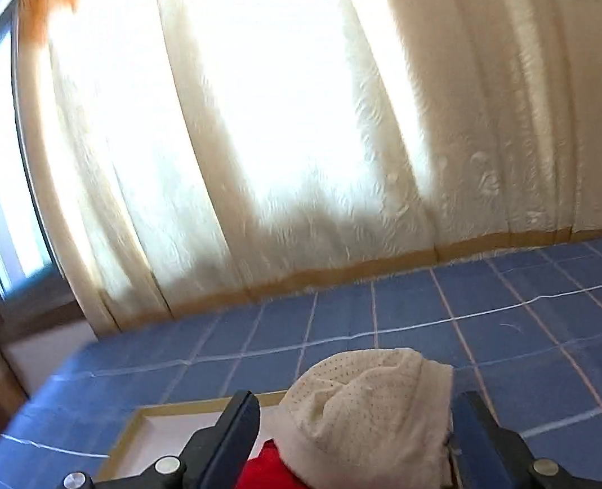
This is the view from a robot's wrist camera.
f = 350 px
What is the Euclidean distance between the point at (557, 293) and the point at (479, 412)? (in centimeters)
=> 35.1
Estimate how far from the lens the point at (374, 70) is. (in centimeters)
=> 40.6
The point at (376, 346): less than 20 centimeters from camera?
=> no
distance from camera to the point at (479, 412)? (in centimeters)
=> 8.1
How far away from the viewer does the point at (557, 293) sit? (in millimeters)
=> 327
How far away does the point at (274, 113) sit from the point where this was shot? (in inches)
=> 18.1
